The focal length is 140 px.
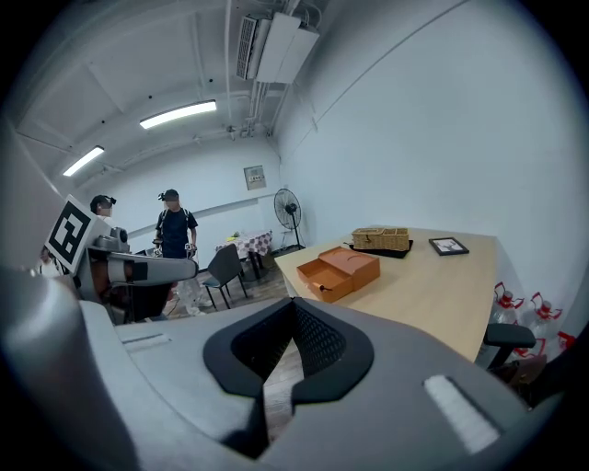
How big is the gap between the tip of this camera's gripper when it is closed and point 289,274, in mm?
605

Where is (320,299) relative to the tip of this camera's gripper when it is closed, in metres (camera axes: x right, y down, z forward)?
(0.091, 0.177, 0.326)

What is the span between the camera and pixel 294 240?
12.174 feet

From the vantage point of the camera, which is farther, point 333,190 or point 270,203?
point 270,203

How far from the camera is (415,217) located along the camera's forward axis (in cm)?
83.9

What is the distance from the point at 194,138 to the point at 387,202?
3707 millimetres

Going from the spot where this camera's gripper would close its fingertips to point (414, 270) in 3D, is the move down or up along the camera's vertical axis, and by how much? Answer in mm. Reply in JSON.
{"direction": "down", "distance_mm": 104}

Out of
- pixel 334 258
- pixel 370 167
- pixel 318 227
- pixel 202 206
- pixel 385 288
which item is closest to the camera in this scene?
pixel 385 288

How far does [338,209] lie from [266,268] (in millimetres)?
1768

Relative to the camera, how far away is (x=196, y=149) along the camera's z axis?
8.843 feet

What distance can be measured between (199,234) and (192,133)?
2376mm

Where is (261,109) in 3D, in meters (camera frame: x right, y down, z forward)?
(-0.675, -2.447, 2.209)

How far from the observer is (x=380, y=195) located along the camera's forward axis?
109.2cm

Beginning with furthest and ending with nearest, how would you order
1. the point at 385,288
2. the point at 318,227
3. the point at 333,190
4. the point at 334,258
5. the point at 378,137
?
the point at 318,227 > the point at 333,190 > the point at 378,137 > the point at 334,258 > the point at 385,288

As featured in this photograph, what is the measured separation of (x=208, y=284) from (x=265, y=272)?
3.770 ft

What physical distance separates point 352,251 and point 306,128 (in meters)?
2.115

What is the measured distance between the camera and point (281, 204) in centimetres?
285.9

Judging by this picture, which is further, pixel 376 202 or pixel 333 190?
pixel 333 190

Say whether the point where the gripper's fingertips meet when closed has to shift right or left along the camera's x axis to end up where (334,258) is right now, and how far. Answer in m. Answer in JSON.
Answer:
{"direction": "right", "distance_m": 0.178}

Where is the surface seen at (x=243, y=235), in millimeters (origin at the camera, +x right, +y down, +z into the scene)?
(-931, 90, 2387)

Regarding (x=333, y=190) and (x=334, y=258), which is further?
(x=333, y=190)

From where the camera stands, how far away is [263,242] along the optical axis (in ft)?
7.116

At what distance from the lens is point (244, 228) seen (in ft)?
10.902

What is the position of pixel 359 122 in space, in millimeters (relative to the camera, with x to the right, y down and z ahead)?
(593, -1007, 1029)

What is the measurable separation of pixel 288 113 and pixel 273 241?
9.570 ft

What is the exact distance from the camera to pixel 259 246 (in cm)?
208.5

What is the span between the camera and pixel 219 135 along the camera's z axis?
2.718 meters
